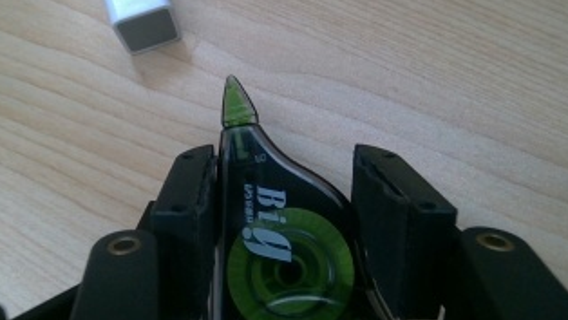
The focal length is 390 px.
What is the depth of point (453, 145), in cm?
12.6
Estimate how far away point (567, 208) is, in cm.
12.0
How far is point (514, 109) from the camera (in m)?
0.13
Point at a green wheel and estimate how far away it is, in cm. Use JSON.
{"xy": [290, 297], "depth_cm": 7.9}
